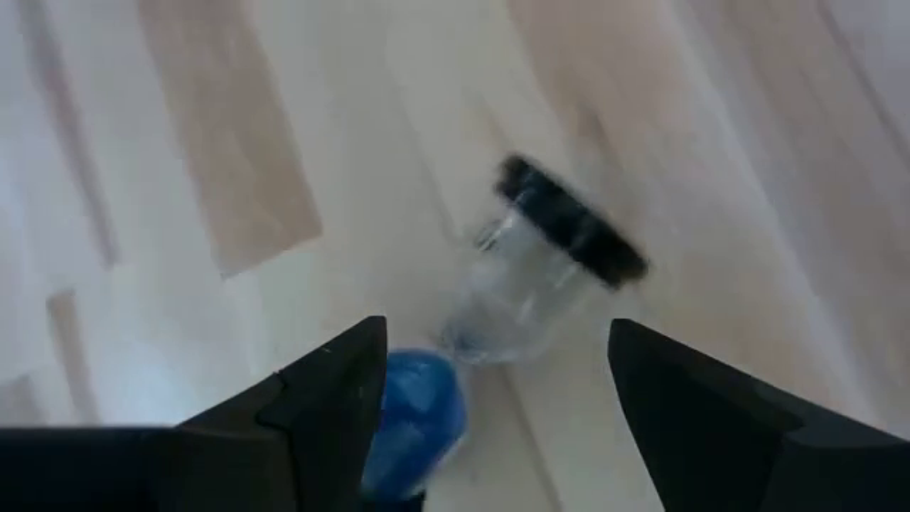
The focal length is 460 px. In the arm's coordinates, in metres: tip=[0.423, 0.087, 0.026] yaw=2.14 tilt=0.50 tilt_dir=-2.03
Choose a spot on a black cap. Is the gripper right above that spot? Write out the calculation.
Black cap: pixel (576, 229)
Spot straight below the gripper: (518, 325)
Gap right in the image: about 0.017 m
Gap up in the image: about 0.023 m
Image right, in the arm's axes = (cos(yaw), sin(yaw)) = (cos(2.14), sin(2.14)) = (-0.539, 0.842)
Image up, in the arm's axes = (-sin(yaw), cos(yaw)) = (-0.842, -0.539)
Move = gap right * image right + gap up * image up = 0.017 * (-0.539, 0.842) + 0.023 * (-0.842, -0.539) = (-0.029, 0.002) m
Goal = tip + move = (0.423, 0.087) + (-0.029, 0.002) = (0.394, 0.089) m
Length of the move = sqrt((-0.029)^2 + 0.002^2) = 0.029 m
Lined up (within 0.02 m)? 0.029 >= 0.02, so no
